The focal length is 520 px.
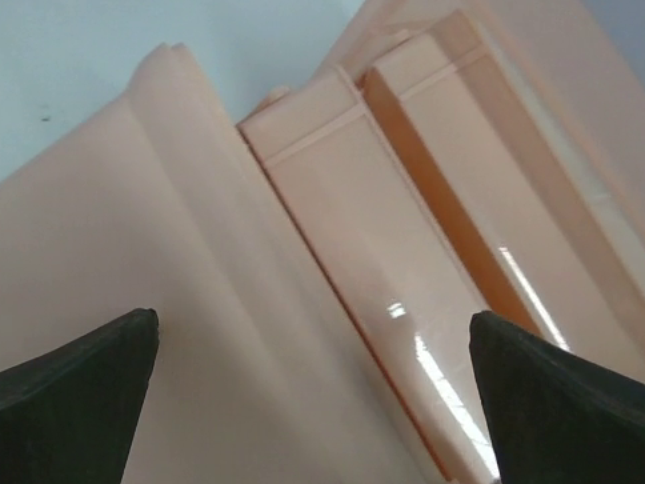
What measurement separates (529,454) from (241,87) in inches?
13.60

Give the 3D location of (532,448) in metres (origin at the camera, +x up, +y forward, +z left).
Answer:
(-0.043, 0.106, -0.044)

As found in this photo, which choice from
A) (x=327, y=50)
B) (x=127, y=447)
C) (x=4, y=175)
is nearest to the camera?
(x=127, y=447)

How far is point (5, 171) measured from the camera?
13.40 inches

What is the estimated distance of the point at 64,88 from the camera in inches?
14.30

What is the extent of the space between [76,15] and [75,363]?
0.359 metres

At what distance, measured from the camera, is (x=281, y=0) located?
422 mm

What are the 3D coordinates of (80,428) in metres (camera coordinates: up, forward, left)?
(-0.037, 0.102, 0.049)

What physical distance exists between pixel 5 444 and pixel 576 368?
0.100m

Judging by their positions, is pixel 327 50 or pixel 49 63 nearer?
pixel 49 63

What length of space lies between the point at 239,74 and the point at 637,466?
14.89 inches

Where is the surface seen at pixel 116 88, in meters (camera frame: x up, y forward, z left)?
(0.109, 0.372, 0.147)

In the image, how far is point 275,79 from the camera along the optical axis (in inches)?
15.83

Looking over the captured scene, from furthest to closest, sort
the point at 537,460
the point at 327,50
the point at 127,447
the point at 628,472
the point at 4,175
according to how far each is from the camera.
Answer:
the point at 327,50, the point at 4,175, the point at 127,447, the point at 537,460, the point at 628,472

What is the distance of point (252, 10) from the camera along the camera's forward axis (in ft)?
1.357

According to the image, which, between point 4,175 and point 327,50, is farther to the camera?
point 327,50

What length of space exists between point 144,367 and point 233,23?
33.7cm

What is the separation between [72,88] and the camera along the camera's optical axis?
0.364 metres

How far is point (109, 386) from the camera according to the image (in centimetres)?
11.7

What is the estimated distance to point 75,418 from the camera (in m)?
0.100

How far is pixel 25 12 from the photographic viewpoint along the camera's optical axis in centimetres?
37.1

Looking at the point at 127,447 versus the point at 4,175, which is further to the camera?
the point at 4,175
